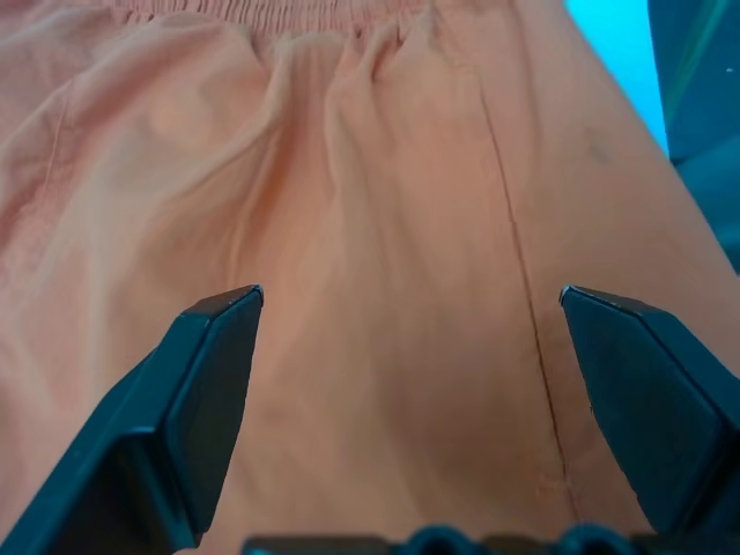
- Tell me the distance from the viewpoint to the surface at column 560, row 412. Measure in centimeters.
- around 12.0 centimeters
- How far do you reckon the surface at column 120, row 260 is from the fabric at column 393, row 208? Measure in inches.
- around 3.6 inches
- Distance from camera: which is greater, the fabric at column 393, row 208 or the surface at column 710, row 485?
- the fabric at column 393, row 208
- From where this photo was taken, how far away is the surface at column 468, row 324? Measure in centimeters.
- around 13.4 centimeters
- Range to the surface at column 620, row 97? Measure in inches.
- around 6.0 inches
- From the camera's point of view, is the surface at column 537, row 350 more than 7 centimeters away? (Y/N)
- Y
